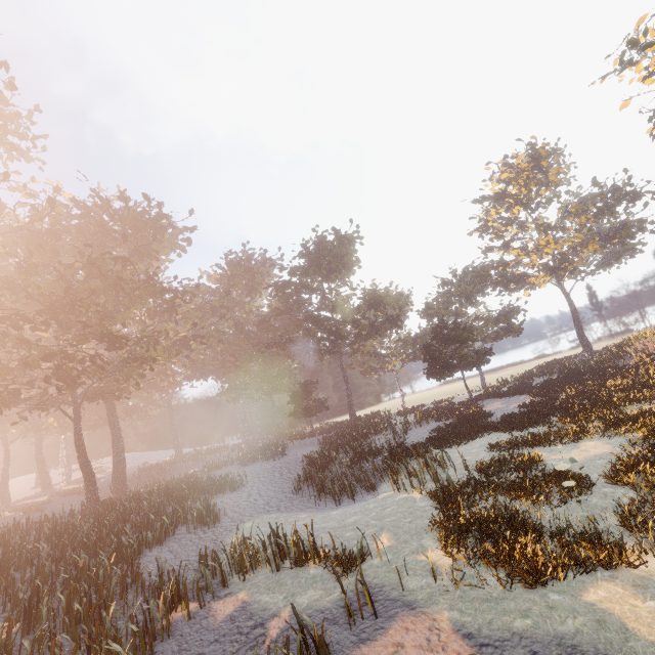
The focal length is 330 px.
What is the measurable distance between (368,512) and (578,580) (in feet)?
27.2

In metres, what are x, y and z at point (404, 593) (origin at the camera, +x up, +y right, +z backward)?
(-6.63, 1.93, -8.17)

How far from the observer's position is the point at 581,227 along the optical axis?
44500mm

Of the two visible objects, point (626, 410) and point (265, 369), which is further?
point (265, 369)

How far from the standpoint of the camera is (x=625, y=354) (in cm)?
3247

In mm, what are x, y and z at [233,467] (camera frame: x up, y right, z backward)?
(-16409, -11000, -38469)

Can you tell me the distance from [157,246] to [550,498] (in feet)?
148

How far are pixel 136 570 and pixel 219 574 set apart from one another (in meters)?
3.31

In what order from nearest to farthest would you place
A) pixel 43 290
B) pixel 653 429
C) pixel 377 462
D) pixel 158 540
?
1. pixel 653 429
2. pixel 158 540
3. pixel 377 462
4. pixel 43 290

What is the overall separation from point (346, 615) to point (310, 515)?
378 inches

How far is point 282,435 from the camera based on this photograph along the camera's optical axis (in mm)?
57750

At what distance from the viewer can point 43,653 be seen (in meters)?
8.97

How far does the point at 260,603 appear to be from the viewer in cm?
951

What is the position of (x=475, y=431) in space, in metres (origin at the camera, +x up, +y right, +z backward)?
(-6.74, 9.59, -21.23)

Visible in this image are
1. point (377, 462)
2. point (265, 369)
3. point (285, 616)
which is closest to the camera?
point (285, 616)

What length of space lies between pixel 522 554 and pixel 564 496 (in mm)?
3292

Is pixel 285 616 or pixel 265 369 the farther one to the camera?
pixel 265 369

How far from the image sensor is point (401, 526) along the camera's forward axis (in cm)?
1172

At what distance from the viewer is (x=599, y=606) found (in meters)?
6.25

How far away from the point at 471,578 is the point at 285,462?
87.0ft

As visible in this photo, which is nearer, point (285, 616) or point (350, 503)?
point (285, 616)

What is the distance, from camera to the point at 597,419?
687 inches

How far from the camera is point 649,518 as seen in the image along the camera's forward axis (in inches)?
313
